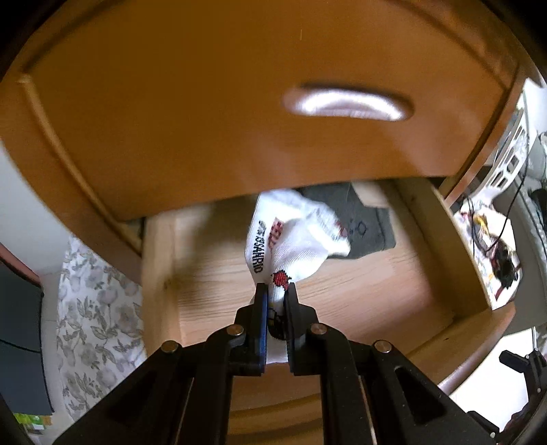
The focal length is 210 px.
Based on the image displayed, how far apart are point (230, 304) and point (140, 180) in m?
0.150

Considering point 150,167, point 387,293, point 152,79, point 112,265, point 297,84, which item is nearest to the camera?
point 152,79

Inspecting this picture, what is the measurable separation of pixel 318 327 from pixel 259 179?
0.341 feet

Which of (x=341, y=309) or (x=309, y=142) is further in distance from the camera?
(x=341, y=309)

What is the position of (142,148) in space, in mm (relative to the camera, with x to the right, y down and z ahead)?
(-75, -49, 95)

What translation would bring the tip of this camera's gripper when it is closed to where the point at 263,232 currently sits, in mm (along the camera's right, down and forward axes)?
(-6, -36, 3)

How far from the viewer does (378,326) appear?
0.199 meters

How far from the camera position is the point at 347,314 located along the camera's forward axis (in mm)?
207

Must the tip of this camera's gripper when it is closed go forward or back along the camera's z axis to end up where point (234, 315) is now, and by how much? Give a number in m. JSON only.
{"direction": "forward", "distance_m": 0.073}

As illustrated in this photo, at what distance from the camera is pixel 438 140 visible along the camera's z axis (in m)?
0.133

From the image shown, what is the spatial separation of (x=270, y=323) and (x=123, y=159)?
0.128 m

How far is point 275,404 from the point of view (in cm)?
15.4

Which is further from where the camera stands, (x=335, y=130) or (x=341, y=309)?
(x=341, y=309)

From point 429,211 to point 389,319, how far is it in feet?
0.536

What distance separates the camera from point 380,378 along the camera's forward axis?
0.051 metres

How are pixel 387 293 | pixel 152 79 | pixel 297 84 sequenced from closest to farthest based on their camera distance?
pixel 152 79 < pixel 297 84 < pixel 387 293

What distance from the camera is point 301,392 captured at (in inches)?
6.36

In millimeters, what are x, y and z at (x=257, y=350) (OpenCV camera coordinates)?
(-6, 44, 71)

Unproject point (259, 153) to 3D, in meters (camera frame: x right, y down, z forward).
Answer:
(-0.008, -0.051, 0.124)

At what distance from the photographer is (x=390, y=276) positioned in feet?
0.750

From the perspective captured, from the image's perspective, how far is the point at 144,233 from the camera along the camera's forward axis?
0.176 m

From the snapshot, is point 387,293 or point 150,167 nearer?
point 150,167

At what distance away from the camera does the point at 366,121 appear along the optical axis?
114mm

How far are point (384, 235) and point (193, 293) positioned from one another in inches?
9.44

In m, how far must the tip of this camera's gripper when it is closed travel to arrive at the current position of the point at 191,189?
0.086

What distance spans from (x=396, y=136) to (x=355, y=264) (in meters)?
0.155

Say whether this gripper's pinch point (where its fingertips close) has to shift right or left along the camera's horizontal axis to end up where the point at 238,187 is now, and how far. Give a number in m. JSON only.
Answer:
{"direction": "left", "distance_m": 0.024}
